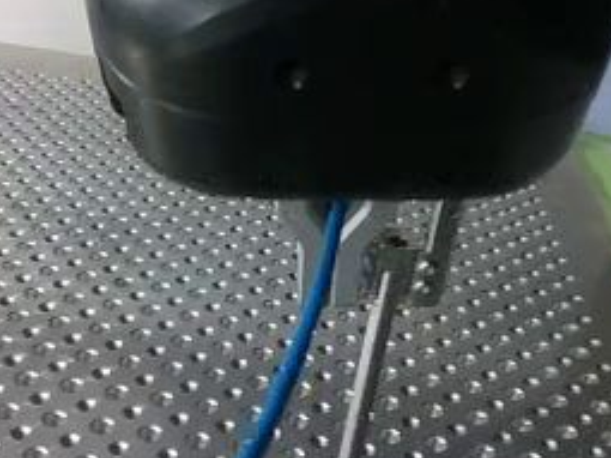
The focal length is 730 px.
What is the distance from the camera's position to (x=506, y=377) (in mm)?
356

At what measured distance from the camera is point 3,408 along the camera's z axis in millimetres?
300

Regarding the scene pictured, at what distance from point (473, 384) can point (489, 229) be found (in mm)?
158

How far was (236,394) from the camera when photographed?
325 millimetres

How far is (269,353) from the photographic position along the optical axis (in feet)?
1.149

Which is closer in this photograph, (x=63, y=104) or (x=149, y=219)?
(x=149, y=219)

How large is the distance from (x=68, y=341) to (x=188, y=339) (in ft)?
0.186

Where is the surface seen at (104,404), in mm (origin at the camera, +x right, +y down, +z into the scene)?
(-86, 75, 306)

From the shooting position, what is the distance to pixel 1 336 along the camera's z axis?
33.4 cm

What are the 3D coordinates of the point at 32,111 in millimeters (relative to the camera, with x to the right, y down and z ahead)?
(-208, -89, 551)

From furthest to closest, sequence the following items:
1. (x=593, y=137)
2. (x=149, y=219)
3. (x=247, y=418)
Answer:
(x=593, y=137) → (x=149, y=219) → (x=247, y=418)

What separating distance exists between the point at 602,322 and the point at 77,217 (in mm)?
306

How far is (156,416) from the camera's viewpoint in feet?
1.001

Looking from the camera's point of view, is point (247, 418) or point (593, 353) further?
point (593, 353)

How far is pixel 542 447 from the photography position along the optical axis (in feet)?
1.049

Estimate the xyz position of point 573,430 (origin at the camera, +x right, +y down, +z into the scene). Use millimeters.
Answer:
(121, 91, 332)

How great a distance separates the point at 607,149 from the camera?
24.98 inches

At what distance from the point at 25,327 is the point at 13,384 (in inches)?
1.54

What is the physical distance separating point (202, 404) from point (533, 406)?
0.502 ft

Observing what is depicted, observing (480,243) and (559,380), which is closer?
(559,380)

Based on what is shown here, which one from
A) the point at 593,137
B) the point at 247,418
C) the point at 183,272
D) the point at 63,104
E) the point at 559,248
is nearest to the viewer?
the point at 247,418

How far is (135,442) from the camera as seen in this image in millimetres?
291

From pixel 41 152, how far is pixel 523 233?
32.9 centimetres
